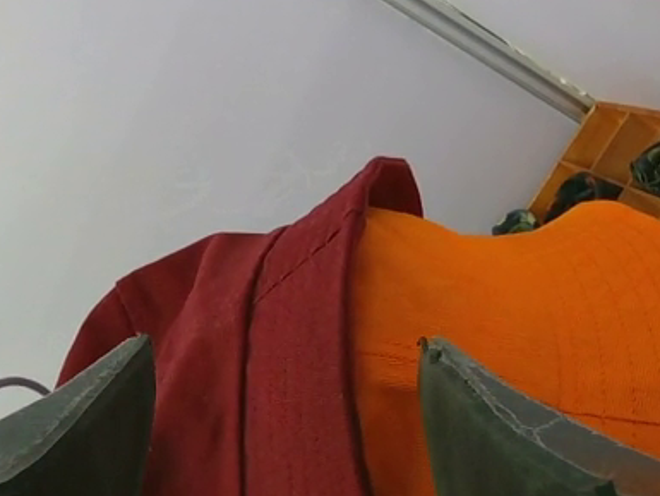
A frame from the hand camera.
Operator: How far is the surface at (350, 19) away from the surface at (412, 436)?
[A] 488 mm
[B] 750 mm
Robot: [B] 750 mm
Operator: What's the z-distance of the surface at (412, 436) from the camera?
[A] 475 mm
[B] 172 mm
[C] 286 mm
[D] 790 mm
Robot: [B] 172 mm
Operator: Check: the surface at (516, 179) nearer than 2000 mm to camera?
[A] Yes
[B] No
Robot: [A] Yes
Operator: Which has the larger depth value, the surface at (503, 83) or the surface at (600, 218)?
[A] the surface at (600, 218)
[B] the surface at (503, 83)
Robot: [B] the surface at (503, 83)
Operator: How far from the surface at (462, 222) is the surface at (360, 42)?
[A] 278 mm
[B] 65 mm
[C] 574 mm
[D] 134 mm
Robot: [A] 278 mm
